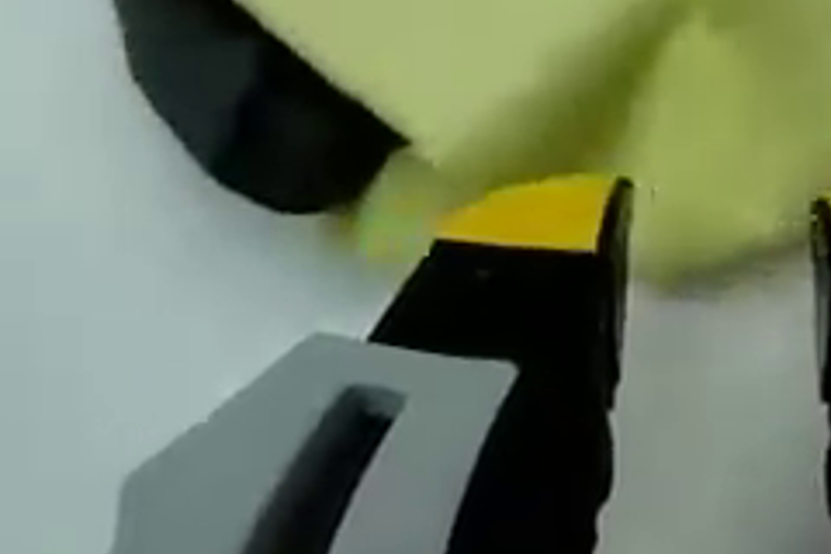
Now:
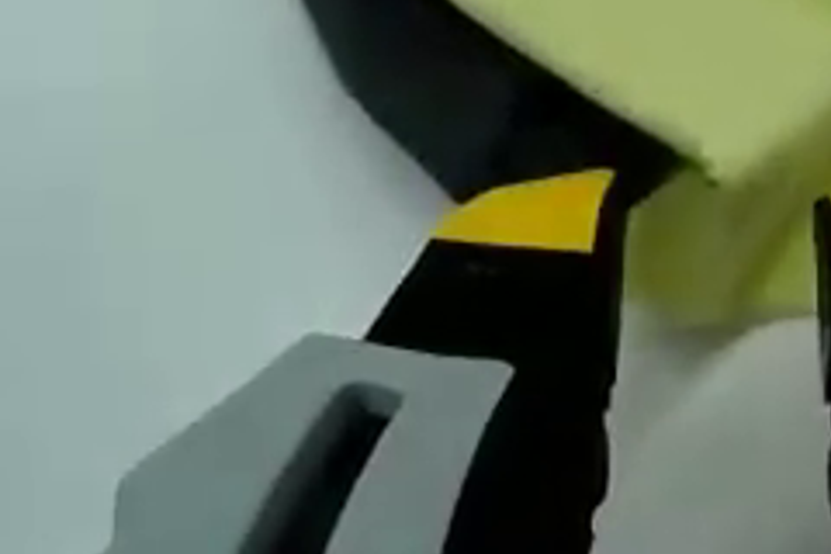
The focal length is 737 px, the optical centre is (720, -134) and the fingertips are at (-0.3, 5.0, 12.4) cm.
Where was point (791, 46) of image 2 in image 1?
[535, 14]
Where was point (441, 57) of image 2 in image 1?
[217, 58]
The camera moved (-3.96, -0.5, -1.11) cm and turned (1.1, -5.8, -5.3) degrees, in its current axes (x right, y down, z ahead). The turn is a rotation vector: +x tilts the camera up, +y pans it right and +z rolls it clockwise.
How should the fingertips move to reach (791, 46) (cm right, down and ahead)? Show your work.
Match in image 1: (535, 14)
Lens distortion: small
Corrected for the turn = (535, 14) rotated by (-1.1, 5.8, 5.3) degrees = (599, 11)
Parallax in x = 599 - 791 = -192 px
Pixels from centre = 599 - 720 = -121 px
Depth = (focal length * move right - pixels from centre * move ahead) / parallax = (737 * (-3.96) - (-121) * (-1.11)) / (-192) = (-2918.52 - 134.31) / (-192) = -3052.83 / (-192) = 15.9 cm
Right of the camera = (x - centre x) * depth / focal length = (791 - 720) * 15.9 / 737 = 1.5 cm
Down from the camera = (y - centre y) * depth / focal length = (46 - (-134)) * 15.9 / 737 = 3.9 cm
From the fingertips = (right, down, depth) - fingertips = (1.5, 3.9, 15.9) - (-0.3, 5.0, 12.4) = (1.8, -1.1, 3.5) cm
If I closed now, would that point be between the fingertips? no
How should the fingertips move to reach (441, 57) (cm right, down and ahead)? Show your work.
Match in image 1: (217, 58)
Lens distortion: too large to triangulate
Depth by eye ~ 15.4 cm
Right of the camera ~ -6.3 cm
Down from the camera ~ 4.3 cm
From the fingertips = (right, down, depth) - fingertips = (-6.3, 4.3, 15.4) - (-0.3, 5.0, 12.4) = (-6.0, -0.7, 3.0) cm
If I closed now, would that point be between the fingertips? no
